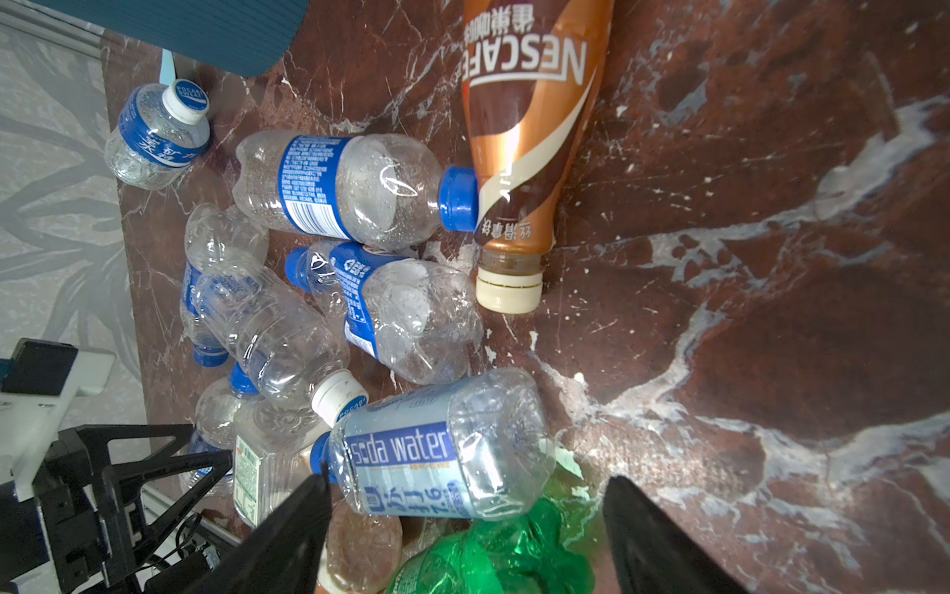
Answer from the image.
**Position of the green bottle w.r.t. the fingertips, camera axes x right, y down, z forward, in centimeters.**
(2.2, 5.6, 5.4)

